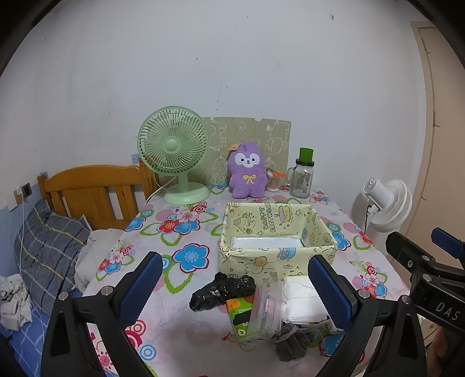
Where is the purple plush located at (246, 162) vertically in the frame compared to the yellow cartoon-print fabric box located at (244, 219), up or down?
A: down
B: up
B
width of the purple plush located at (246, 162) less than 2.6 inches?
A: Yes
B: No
B
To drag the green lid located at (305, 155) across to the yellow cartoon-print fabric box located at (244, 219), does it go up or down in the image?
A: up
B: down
B
